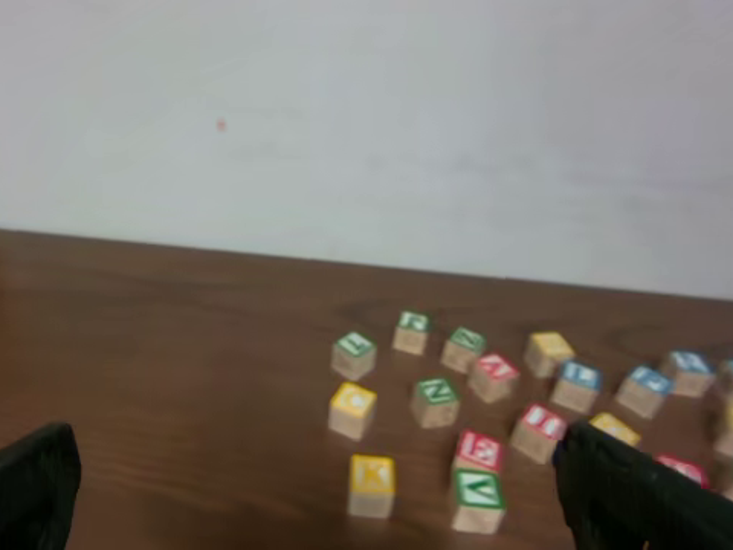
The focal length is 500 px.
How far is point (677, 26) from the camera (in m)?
0.465
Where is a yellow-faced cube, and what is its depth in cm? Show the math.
Pixel: (548, 350)
Edges: (530, 368), (561, 337)
Span in pixels = √((561 - 530)² + (368 - 337)²) = 44 px
Real span ≈ 4.3 cm
Depth = focal length × real span / span in pixels = 500 × 4.3 / 44 = 48.9 cm
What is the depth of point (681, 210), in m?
0.558
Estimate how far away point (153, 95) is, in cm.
56.4
